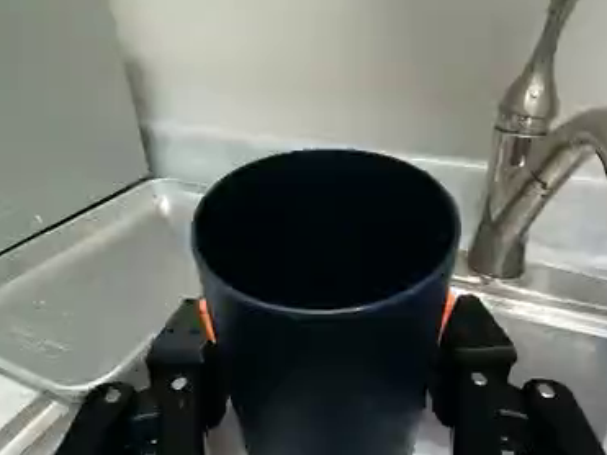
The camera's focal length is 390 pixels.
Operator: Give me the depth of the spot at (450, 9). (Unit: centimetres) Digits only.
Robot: 39.1
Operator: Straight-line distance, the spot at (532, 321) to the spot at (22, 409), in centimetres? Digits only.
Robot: 42.3
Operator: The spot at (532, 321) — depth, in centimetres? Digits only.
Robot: 35.5
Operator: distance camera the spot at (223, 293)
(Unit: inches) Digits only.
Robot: 3.9
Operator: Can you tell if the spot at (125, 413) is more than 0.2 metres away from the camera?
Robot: Nope.
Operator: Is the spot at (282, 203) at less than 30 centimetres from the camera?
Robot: Yep.
